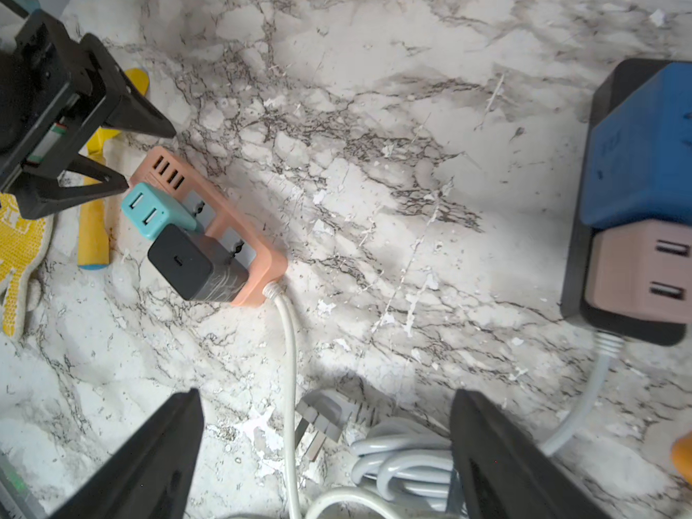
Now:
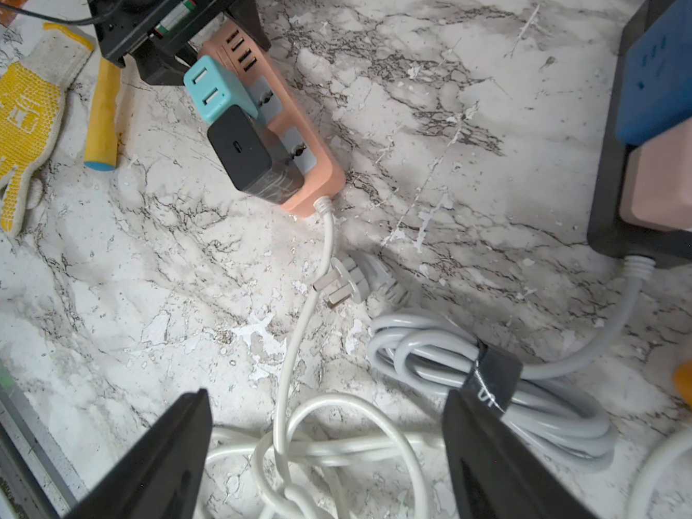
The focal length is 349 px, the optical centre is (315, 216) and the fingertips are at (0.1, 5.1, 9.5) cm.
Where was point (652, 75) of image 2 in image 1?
[609, 169]
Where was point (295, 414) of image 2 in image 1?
[308, 513]
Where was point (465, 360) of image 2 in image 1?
[444, 472]
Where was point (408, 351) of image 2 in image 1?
[390, 476]
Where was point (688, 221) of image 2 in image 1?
[647, 317]
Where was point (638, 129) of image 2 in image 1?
[599, 219]
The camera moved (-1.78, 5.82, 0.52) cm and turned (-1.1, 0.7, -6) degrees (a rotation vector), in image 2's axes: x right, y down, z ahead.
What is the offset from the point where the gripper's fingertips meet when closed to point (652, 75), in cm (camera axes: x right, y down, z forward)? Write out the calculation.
Same point in image 1: (609, 169)
Lens distortion: small
Without the rotation = (609, 169) rotated by (1.1, -0.7, 6) degrees = (606, 193)
Shift in y = 193 - 75 = 118 px
Pixels from centre = 193 - 216 = -23 px
Depth = (focal length · move down - pixels from centre · move ahead) / shift = (349 · 5.82 - (-23) · 0.52) / 118 = (2031.18 - (-11.96)) / 118 = 2043.14 / 118 = 17.3 cm
Right of the camera ≈ 16.8 cm
Down from the camera ≈ -6.5 cm
From the fingertips = (right, down, depth) - fingertips = (16.8, -6.5, 17.3) - (0.1, 5.1, 9.5) = (16.7, -11.6, 7.8) cm
Between the fingers? no
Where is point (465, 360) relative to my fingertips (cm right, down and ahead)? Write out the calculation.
Same point in image 1: (444, 472)
Lens distortion: small
Without the rotation = (444, 472) rotated by (1.1, -0.7, 6) degrees = (411, 472)
Shift in y = 472 - 360 = 112 px
Pixels from centre = 472 - 216 = 256 px
Depth = (focal length · move down - pixels from centre · move ahead) / shift = (349 · 5.82 - 256 · 0.52) / 112 = (2031.18 - 133.12) / 112 = 1898.06 / 112 = 16.9 cm
Right of the camera ≈ 7.3 cm
Down from the camera ≈ 6.5 cm
From the fingertips = (right, down, depth) - fingertips = (7.3, 6.5, 16.9) - (0.1, 5.1, 9.5) = (7.2, 1.4, 7.4) cm
Between the fingers? no
